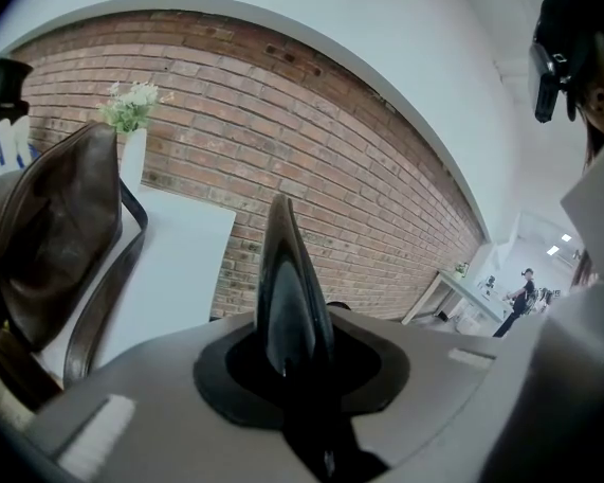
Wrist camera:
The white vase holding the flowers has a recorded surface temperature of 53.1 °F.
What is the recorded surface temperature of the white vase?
53.1 °F
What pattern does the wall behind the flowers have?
It has rows of reddish-brown bricks with visible mortar lines between them.
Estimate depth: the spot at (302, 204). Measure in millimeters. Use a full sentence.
The spot at (302, 204) lies at roughly 644 mm from the camera.
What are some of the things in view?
Brown bag, flowers in a vase, tables, brick wall, a person
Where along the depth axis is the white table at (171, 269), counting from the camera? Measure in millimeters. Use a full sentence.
The white table at (171, 269) is at a depth of 224 mm.
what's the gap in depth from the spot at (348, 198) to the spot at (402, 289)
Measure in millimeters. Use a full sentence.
The distance from the camera to the spot at (402, 289) minus the distance to the spot at (348, 198) comes out to 559 mm.
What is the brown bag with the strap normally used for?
It is used for carrying personal belongings.
